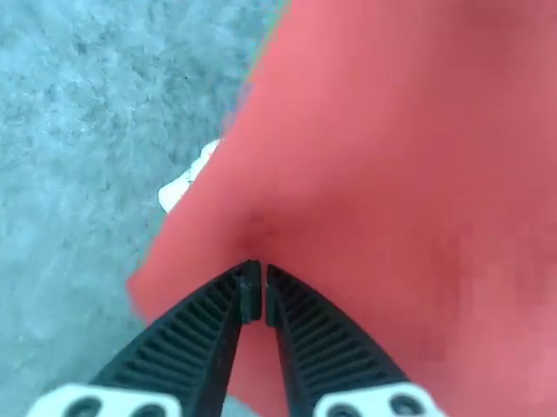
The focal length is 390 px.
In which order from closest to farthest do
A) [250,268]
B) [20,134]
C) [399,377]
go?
1. [399,377]
2. [250,268]
3. [20,134]

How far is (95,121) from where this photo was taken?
0.529 feet

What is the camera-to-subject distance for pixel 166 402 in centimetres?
7.3

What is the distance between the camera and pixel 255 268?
133mm

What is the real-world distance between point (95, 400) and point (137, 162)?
0.114m

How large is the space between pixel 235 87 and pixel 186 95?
0.067 feet

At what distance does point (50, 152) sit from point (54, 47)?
41 millimetres

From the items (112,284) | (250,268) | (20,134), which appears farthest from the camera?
(112,284)

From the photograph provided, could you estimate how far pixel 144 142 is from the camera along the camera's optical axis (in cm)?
16.6

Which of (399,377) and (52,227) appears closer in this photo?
(399,377)

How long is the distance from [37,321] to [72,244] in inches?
1.62

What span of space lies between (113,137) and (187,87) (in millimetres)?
37

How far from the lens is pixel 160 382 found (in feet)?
0.264

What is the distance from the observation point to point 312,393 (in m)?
0.080

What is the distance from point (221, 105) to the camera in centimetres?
16.6

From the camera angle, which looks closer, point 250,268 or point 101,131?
point 250,268

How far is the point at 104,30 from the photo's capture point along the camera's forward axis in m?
0.154

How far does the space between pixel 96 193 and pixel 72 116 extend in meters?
0.032

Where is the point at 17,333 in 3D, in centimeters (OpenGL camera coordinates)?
(-12.3, -5.7, -17.9)

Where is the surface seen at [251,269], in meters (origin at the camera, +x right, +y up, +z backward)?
(-0.012, -0.020, -0.130)

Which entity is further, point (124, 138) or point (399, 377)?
point (124, 138)

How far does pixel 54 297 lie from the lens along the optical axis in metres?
0.178

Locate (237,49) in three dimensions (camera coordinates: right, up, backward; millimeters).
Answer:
(-20, 65, -161)
